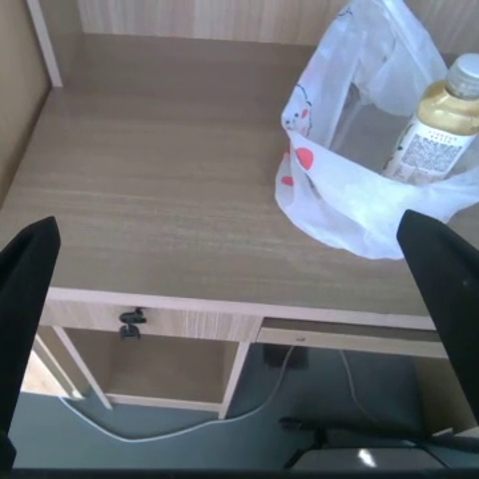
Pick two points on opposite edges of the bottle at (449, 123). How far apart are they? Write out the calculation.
Physical span ≈ 6.0 cm
Opposite edges: (418, 106), (474, 137)
Span in pixels = √((474 - 418)² + (137 - 106)²) = 64 px
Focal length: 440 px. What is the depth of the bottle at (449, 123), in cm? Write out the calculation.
Distance = focal length · physical span / span in pixels = 440 · 6.0 / 64 = 41.2 cm
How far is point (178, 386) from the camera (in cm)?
98.3
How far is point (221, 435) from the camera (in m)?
1.034
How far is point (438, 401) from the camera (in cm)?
99.0
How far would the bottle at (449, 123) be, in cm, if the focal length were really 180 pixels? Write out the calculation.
Distance = focal length · physical span / span in pixels = 180 · 6.0 / 64 = 16.9 cm
